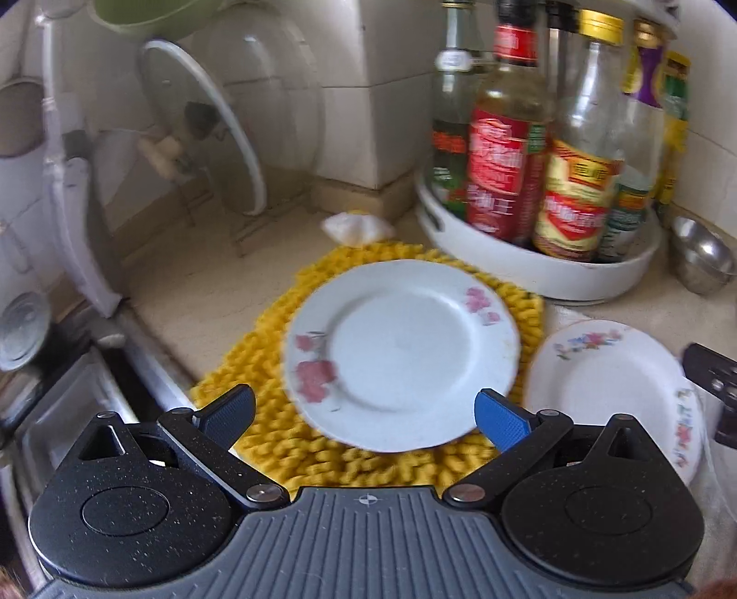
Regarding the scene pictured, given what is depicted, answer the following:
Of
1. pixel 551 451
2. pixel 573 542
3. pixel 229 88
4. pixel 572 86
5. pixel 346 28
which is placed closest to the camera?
pixel 573 542

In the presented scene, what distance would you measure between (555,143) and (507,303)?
0.139 metres

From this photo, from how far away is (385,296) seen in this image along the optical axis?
29.7cm

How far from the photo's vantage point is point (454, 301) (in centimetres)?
27.8

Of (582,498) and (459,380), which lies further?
(459,380)

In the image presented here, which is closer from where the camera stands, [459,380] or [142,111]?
[459,380]

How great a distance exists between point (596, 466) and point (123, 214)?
59.8 cm

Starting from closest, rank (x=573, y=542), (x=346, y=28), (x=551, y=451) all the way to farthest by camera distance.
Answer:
(x=573, y=542) → (x=551, y=451) → (x=346, y=28)

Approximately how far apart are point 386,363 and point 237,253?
25.2cm

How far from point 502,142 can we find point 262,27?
0.263 metres

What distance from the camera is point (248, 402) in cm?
13.1

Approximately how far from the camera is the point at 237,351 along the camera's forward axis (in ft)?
0.891

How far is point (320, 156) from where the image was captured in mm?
399

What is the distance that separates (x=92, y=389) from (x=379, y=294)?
33.2cm

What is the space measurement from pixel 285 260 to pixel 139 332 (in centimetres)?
18.6

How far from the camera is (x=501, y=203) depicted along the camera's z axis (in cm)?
25.3

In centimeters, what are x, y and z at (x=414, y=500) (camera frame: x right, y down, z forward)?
(0.9, 3.6, 5.9)

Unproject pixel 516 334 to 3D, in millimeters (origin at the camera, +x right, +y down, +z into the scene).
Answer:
(112, 16, 241)

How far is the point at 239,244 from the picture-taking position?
412 mm

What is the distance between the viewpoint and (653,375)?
21.6 cm

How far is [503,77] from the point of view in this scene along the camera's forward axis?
188mm

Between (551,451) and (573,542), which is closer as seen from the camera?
(573,542)

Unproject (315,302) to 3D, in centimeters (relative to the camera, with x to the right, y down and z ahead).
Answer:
(-4.3, -0.8, 29.2)
